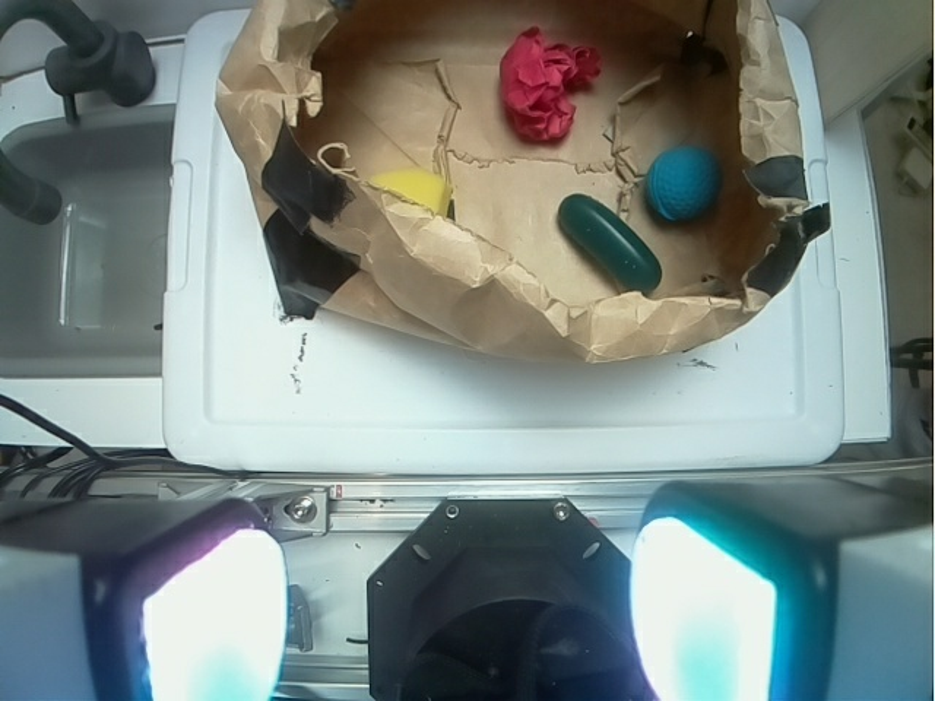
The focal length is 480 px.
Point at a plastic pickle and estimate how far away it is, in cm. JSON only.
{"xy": [609, 243], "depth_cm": 26.5}
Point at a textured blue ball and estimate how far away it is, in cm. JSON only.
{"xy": [682, 181], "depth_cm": 25.7}
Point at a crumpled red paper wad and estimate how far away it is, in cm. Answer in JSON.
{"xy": [544, 81], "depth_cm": 25.1}
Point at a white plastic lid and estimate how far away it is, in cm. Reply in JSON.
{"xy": [497, 402], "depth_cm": 28.4}
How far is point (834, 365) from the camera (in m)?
0.283
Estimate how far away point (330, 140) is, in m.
0.293
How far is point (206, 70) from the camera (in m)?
0.298
